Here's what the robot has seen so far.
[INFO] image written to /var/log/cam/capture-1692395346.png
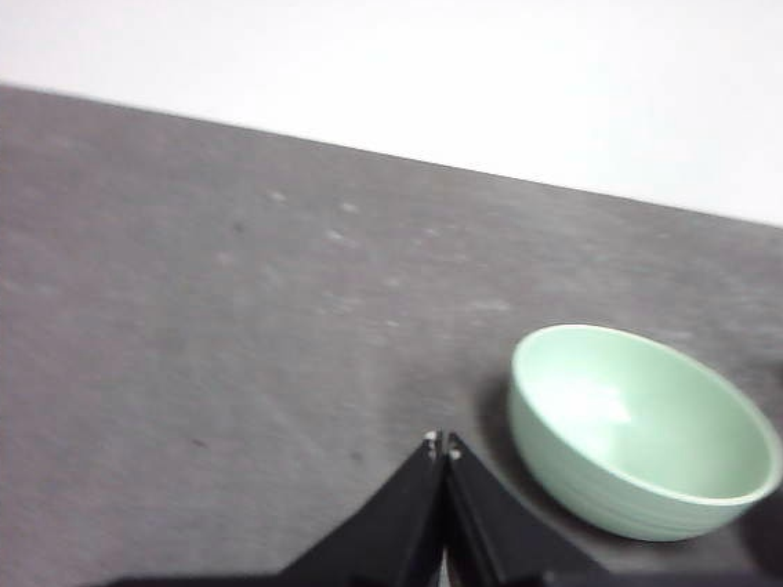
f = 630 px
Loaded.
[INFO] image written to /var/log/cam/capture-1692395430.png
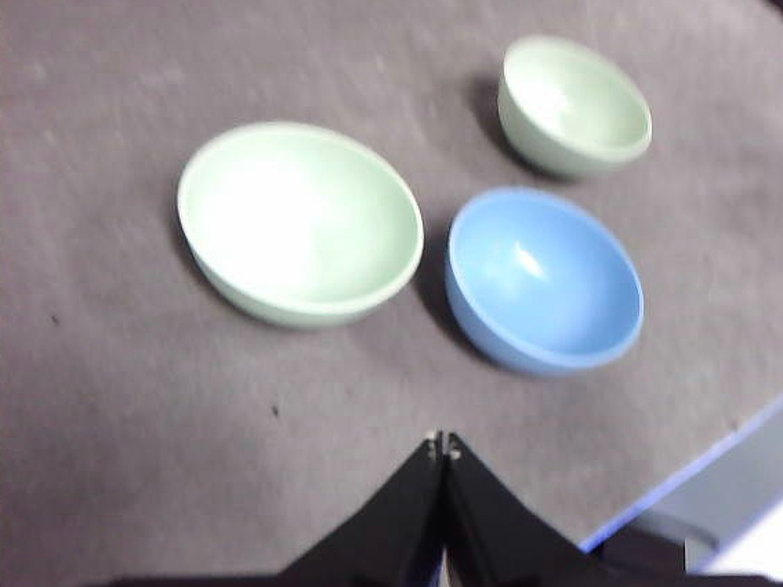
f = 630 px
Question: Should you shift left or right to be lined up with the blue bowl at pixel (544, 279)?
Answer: Right

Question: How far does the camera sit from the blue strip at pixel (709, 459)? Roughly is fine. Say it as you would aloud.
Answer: Four hundred fifty-six millimetres

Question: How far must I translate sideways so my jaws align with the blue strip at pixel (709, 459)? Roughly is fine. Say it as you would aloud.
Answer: One hundred ninety-three millimetres to the right

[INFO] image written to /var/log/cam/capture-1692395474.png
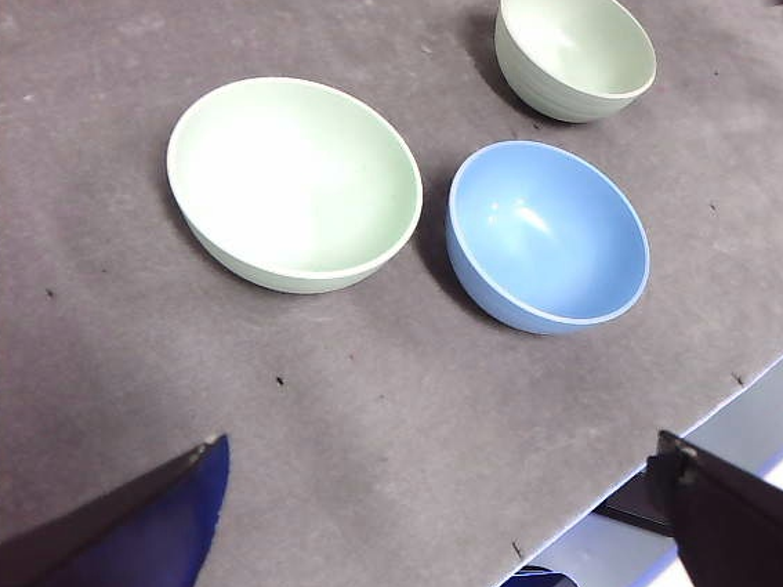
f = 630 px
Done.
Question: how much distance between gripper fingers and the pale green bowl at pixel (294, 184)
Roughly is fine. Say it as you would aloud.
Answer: Three hundred nine millimetres

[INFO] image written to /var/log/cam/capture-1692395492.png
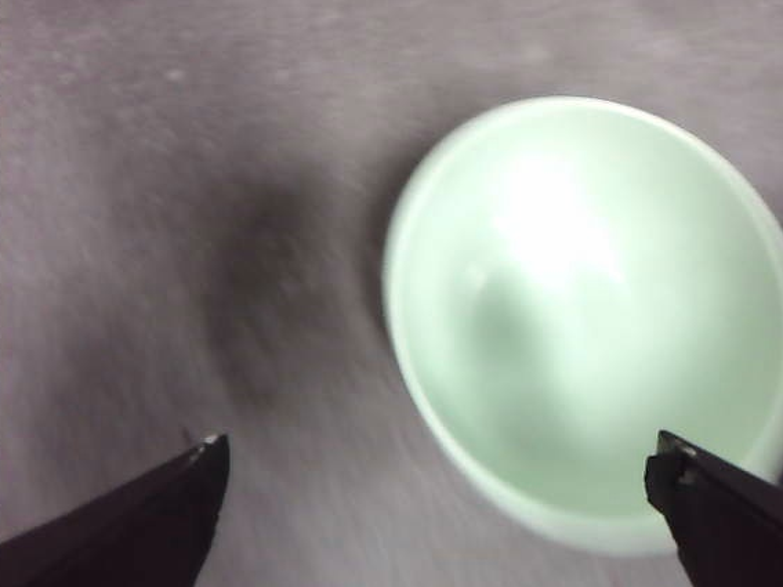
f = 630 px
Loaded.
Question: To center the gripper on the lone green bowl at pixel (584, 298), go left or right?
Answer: Right

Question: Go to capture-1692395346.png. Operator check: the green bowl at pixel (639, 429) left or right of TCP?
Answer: Right

